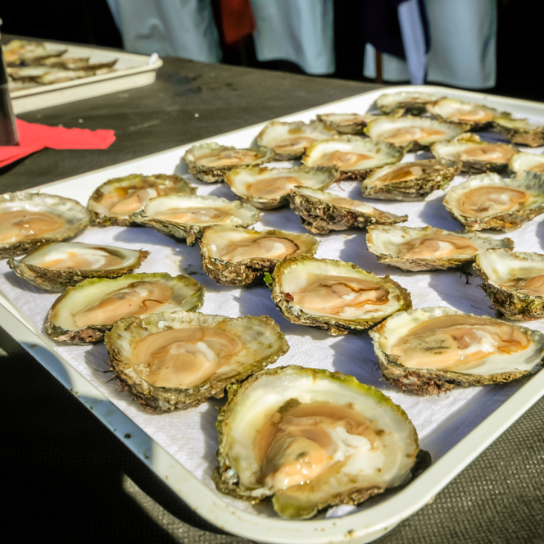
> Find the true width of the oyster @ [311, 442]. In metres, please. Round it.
roughly 0.08 metres
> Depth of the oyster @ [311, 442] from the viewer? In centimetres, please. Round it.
roughly 27 centimetres
